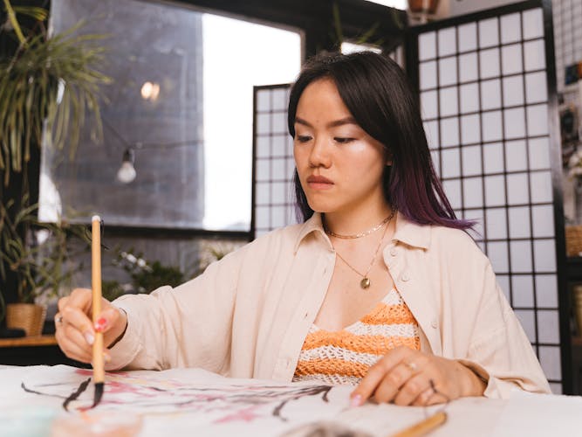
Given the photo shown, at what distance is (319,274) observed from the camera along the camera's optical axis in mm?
1355

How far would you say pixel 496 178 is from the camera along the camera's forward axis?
3.08 m

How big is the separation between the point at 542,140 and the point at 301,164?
2.01 metres

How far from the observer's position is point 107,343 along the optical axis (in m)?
1.04

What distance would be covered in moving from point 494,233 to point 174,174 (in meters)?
2.11

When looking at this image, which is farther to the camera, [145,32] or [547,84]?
[145,32]

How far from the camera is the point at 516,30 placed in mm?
3074

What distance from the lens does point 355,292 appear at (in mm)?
1332

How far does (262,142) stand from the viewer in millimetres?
4137

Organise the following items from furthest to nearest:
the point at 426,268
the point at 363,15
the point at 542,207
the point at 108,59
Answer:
the point at 363,15, the point at 108,59, the point at 542,207, the point at 426,268

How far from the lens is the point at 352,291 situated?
1.34m

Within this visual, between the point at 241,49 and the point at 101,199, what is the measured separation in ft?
4.91

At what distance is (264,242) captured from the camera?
4.85 ft

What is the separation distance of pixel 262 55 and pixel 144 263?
181 cm

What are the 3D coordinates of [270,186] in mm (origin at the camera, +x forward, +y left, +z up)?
(4094, 140, 213)

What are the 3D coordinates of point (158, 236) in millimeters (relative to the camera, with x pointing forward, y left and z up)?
(3951, 854, -115)

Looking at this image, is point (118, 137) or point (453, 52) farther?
point (118, 137)

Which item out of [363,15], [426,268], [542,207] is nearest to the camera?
[426,268]

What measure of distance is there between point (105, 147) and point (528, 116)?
8.20ft

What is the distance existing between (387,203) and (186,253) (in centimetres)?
275

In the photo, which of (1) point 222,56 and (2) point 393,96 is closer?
(2) point 393,96

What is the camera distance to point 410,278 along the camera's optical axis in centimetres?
128

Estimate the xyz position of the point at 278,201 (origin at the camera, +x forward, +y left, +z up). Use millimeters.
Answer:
(4055, 81, 113)
